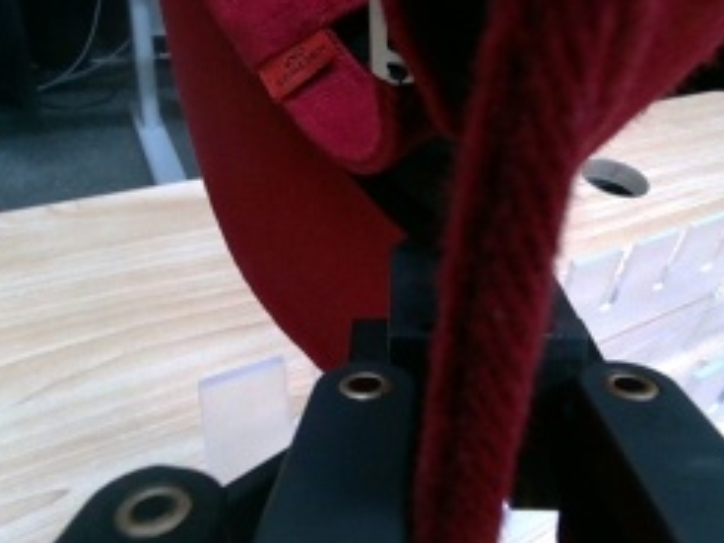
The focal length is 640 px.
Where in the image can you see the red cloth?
(509, 163)

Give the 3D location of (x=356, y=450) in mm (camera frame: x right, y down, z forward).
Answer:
(-1, 18, 65)

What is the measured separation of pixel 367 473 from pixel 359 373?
1.9 centimetres

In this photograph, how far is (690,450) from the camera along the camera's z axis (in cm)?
6.3

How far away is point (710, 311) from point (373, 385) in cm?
49.1

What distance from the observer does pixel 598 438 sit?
6.8cm

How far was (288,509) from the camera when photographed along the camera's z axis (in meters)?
0.057

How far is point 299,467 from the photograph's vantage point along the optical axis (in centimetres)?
6.3

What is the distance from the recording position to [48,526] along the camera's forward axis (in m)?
0.317

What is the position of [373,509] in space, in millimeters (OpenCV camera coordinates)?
(1, 21, 57)

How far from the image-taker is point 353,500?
0.058 metres

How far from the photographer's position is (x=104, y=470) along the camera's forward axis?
34.5 cm

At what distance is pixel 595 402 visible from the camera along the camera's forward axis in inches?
2.81
